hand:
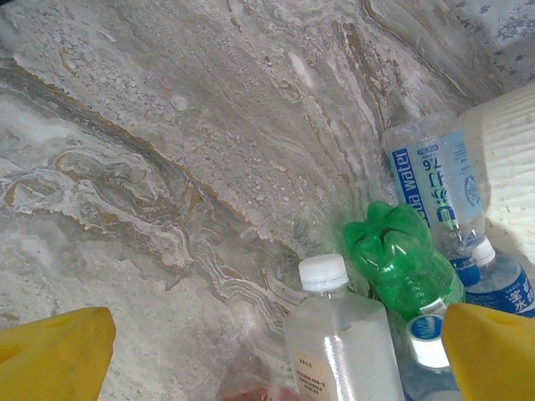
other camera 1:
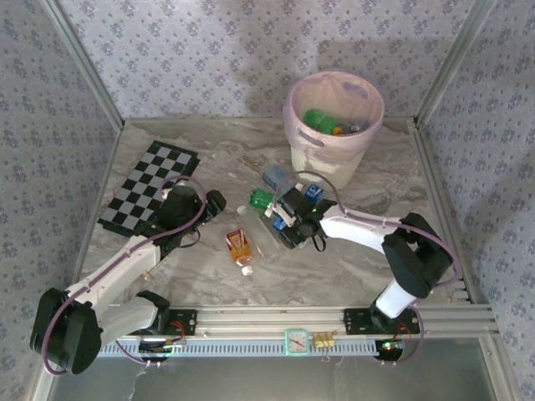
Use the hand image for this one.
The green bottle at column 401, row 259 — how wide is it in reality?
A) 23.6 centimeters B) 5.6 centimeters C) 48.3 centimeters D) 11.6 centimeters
B) 5.6 centimeters
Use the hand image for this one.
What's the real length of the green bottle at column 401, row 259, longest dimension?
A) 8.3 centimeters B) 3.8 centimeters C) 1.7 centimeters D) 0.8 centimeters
A) 8.3 centimeters
